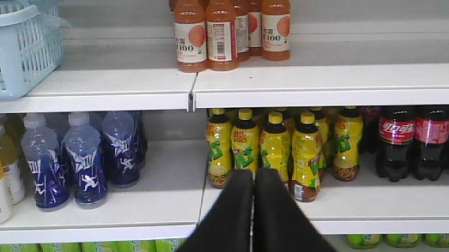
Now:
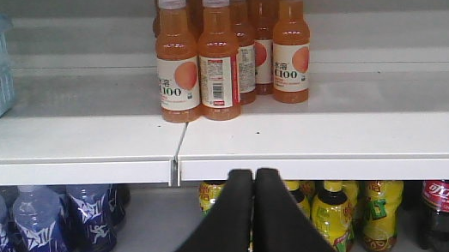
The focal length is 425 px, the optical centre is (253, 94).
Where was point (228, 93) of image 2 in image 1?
[228, 49]
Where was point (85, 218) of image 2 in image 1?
[117, 152]
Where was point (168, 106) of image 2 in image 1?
[183, 59]
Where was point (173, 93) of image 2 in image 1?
[187, 49]
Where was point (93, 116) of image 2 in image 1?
[125, 69]
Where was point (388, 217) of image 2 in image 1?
[352, 149]
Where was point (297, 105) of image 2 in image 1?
[281, 62]
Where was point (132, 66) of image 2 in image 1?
[150, 37]
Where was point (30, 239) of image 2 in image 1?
[77, 163]
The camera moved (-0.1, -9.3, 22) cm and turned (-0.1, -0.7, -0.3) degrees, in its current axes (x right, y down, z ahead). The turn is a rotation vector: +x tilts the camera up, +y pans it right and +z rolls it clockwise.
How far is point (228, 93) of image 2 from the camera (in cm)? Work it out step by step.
Same point in image 1: (228, 49)
Lens distortion: small
Corrected for the turn = (228, 49) rotated by (0.1, 0.7, 0.3) degrees = (233, 48)
Parallax in y = 48 - 93 = -45 px
Pixels from centre = 48 - 94 = -46 px
Depth = (focal length * move down - pixels from centre * move ahead) / parallax = (425 * (-9.3) - (-46) * 22) / (-45) = (-3952.5 - (-1012)) / (-45) = -2940.5 / (-45) = 65.3 cm
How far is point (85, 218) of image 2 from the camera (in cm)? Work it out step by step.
Same point in image 1: (117, 152)
Lens distortion: small
Corrected for the turn = (117, 152) rotated by (0.1, 0.7, 0.3) degrees = (122, 150)
Parallax in y = 150 - 218 = -68 px
Pixels from centre = 150 - 94 = 56 px
Depth = (focal length * move down - pixels from centre * move ahead) / parallax = (425 * (-9.3) - 56 * 22) / (-68) = (-3952.5 - 1232) / (-68) = -5184.5 / (-68) = 76.2 cm
